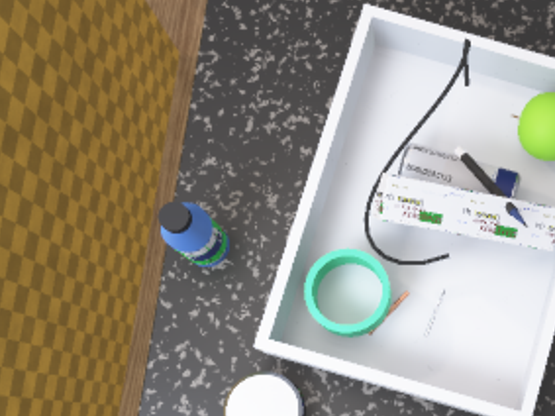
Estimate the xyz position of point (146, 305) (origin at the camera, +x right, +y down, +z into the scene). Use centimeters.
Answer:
(-27.3, 21.1, 202.8)

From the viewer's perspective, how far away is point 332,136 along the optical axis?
39.68 inches

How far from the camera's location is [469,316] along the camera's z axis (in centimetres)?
100.7

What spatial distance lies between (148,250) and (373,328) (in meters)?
1.11

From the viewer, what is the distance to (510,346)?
991mm

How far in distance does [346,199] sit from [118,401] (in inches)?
42.45

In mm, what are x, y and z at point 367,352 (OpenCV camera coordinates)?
(100, 162, 1016)

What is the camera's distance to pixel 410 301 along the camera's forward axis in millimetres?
1022

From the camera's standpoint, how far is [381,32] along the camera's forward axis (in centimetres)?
106.6

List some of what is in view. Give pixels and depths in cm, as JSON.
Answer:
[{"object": "can", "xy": [263, 411], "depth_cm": 98.7}, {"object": "box", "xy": [463, 212], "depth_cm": 93.7}, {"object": "bottle", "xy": [193, 234], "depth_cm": 96.2}]

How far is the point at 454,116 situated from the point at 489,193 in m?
0.12

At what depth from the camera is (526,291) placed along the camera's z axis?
1004 millimetres

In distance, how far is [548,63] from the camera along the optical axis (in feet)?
3.25

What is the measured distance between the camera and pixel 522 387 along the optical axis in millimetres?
962
